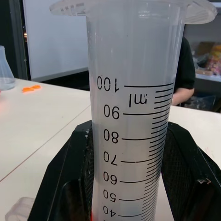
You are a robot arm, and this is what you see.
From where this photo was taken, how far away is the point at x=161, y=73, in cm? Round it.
7 cm

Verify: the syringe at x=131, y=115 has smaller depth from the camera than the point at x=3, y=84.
yes

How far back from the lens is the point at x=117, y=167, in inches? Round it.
3 in

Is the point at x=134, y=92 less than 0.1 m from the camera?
yes

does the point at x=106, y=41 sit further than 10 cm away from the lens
no

